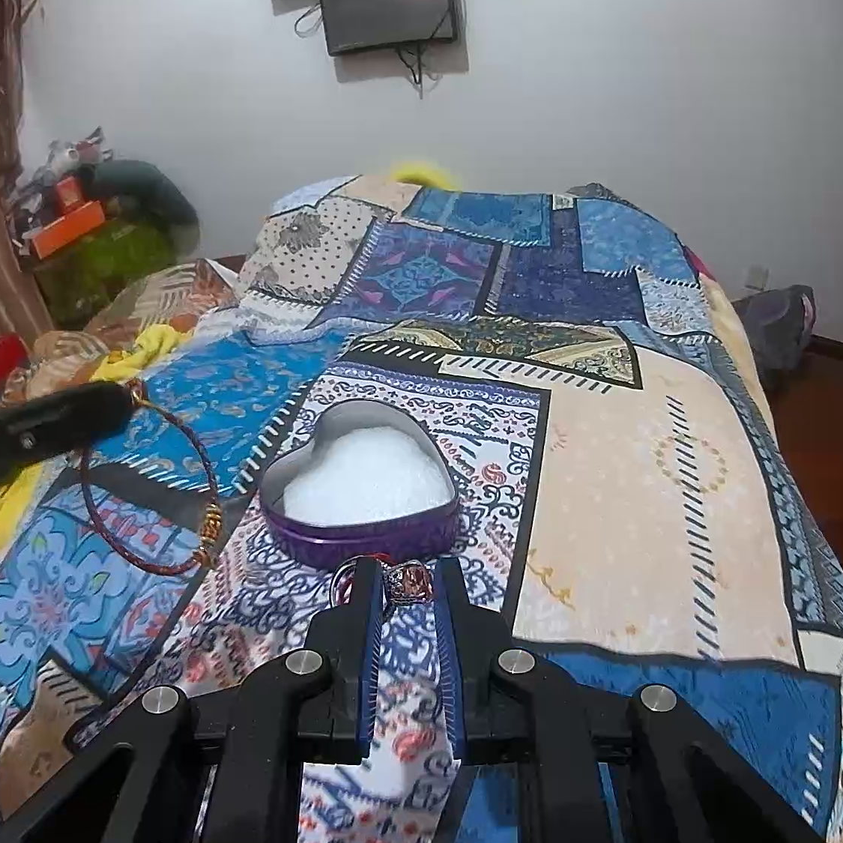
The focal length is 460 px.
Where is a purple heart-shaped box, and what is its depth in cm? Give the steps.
Pixel: (424, 533)
Opposite edges: (259, 494), (450, 472)
Apparent span = sqrt((450 - 259)^2 + (494 - 472)^2) = 192 px
Real span ≈ 9.8 cm
Depth = focal length * real span / apparent span = 460 * 9.8 / 192 = 23.5 cm
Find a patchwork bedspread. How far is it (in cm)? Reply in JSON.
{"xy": [641, 533], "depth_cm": 23.1}
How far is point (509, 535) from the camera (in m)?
0.242
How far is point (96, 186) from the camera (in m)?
1.153
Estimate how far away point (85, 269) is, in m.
1.269
